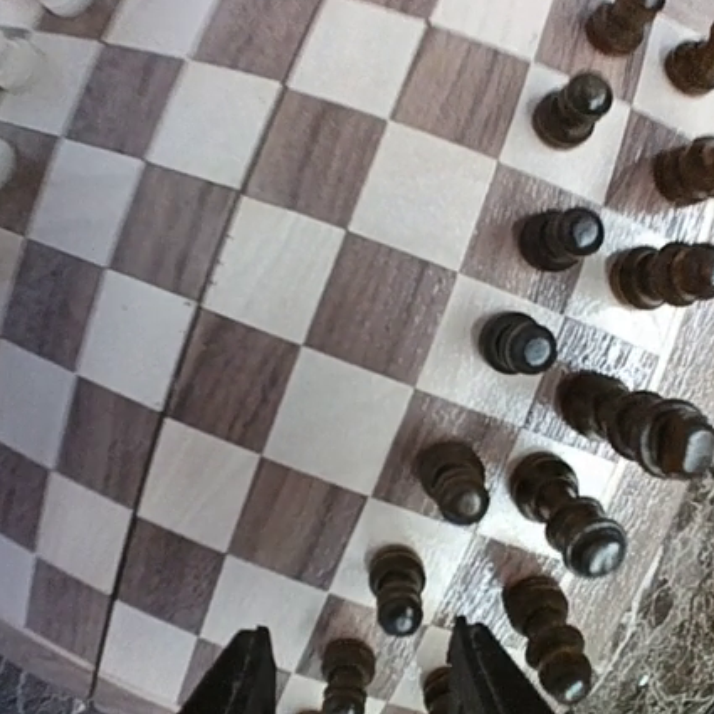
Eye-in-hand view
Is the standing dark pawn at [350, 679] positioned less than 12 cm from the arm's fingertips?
Yes.
